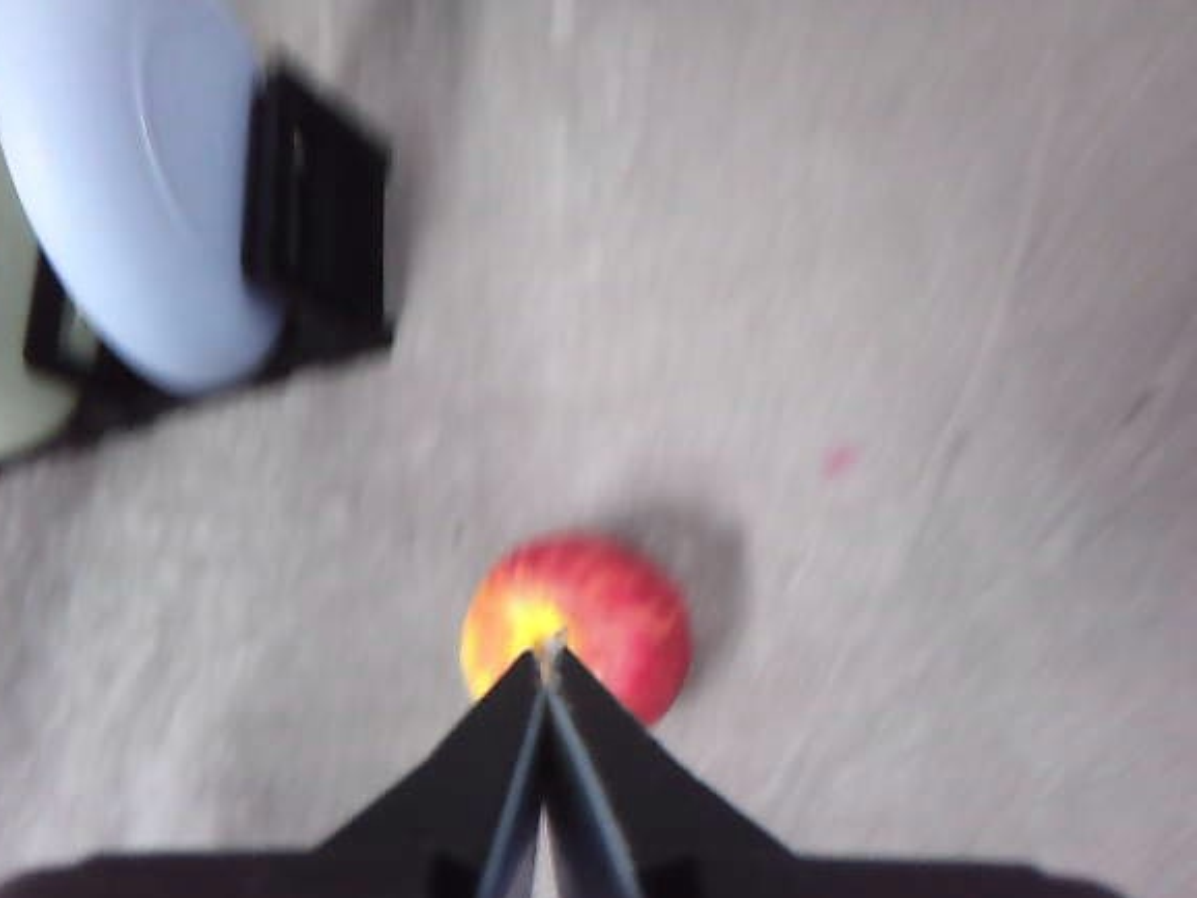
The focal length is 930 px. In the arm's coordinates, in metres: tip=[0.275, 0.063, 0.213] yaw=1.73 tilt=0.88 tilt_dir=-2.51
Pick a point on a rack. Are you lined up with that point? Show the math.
Rack: at (317, 207)
Where the gripper would land if lowered straight down: (850, 789)
Gap right in the image ≈ -0.195 m
Gap up in the image ≈ 0.252 m
Image right, in the arm's axes = (cos(yaw), sin(yaw)) = (cos(1.73), sin(1.73)) = (-0.159, 0.987)
Image up, in the arm's axes = (-sin(yaw), cos(yaw)) = (-0.987, -0.159)
Move = gap right × image right + gap up × image up = -0.195 × (-0.159, 0.987) + 0.252 × (-0.987, -0.159) = (-0.218, -0.233) m
Goal = tip + move = (0.275, 0.063) + (-0.218, -0.233) = (0.057, -0.170) m
Length of the move = √((-0.218)² + (-0.233)²) = 0.319 m
Lined up (within 0.02 m)? 0.319 ≥ 0.02, so no
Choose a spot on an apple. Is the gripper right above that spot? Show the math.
Apple: at (587, 617)
Where the gripper would land if lowered straight down: (850, 789)
Gap right in the image ≈ -0.059 m
Gap up in the image ≈ 0.046 m
Image right, in the arm's axes = (cos(yaw), sin(yaw)) = (cos(1.73), sin(1.73)) = (-0.159, 0.987)
Image up, in the arm's axes = (-sin(yaw), cos(yaw)) = (-0.987, -0.159)
Move = gap right × image right + gap up × image up = -0.059 × (-0.159, 0.987) + 0.046 × (-0.987, -0.159) = (-0.036, -0.066) m
Goal = tip + move = (0.275, 0.063) + (-0.036, -0.066) = (0.239, -0.003) m
Length of the move = √((-0.036)² + (-0.066)²) = 0.075 m
Lined up (within 0.02 m)? 0.075 ≥ 0.02, so no
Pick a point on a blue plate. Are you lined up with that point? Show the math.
Blue plate: at (131, 187)
Where the gripper would land if lowered straight down: (850, 789)
Gap right in the image ≈ -0.186 m
Gap up in the image ≈ 0.189 m
Image right, in the arm's axes = (cos(yaw), sin(yaw)) = (cos(1.73), sin(1.73)) = (-0.159, 0.987)
Image up, in the arm's axes = (-sin(yaw), cos(yaw)) = (-0.987, -0.159)
Move = gap right × image right + gap up × image up = -0.186 × (-0.159, 0.987) + 0.189 × (-0.987, -0.159) = (-0.157, -0.214) m
Goal = tip + move = (0.275, 0.063) + (-0.157, -0.214) = (0.118, -0.151) m
Length of the move = √((-0.157)² + (-0.214)²) = 0.265 m
Lined up (within 0.02 m)? 0.265 ≥ 0.02, so no
